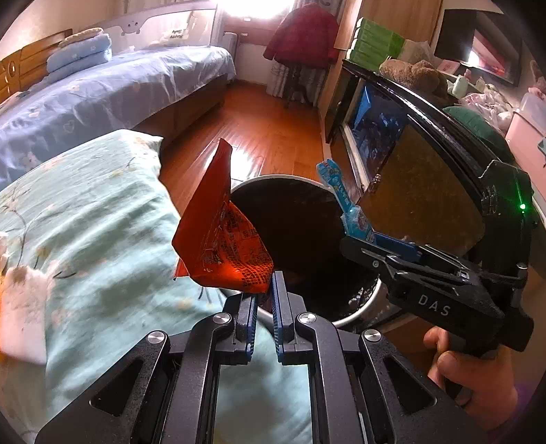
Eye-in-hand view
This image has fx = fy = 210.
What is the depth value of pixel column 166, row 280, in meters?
It's 0.138 meters away.

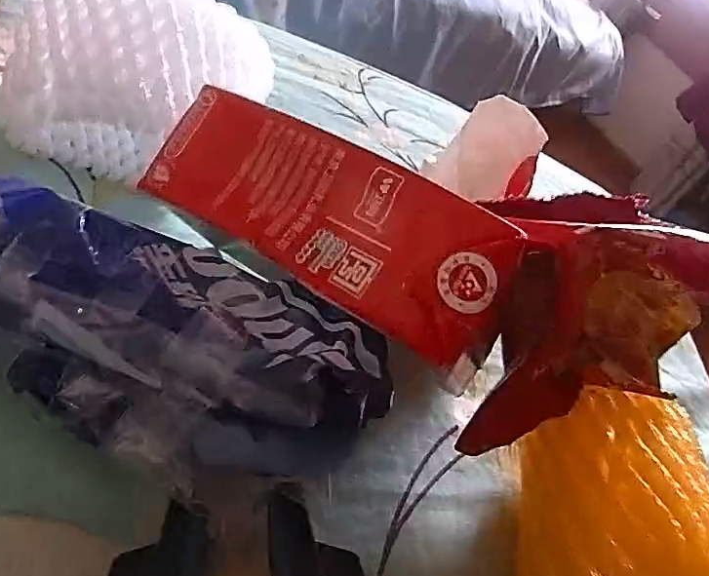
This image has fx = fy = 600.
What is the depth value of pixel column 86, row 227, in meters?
It's 0.101 meters away.

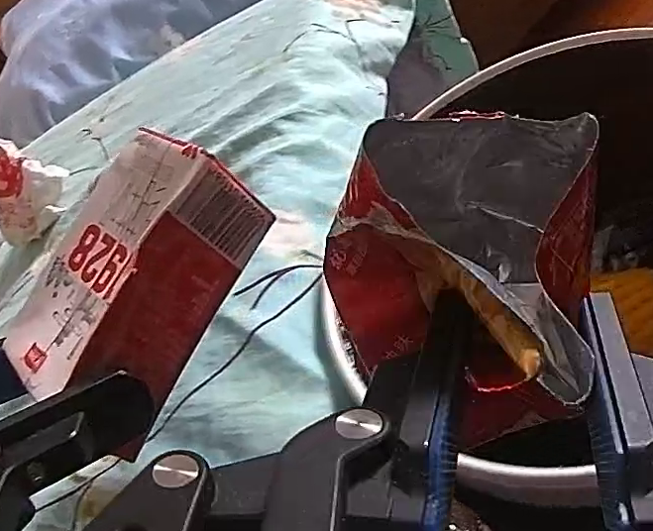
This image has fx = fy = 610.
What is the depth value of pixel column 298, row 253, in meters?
It's 0.253 meters away.

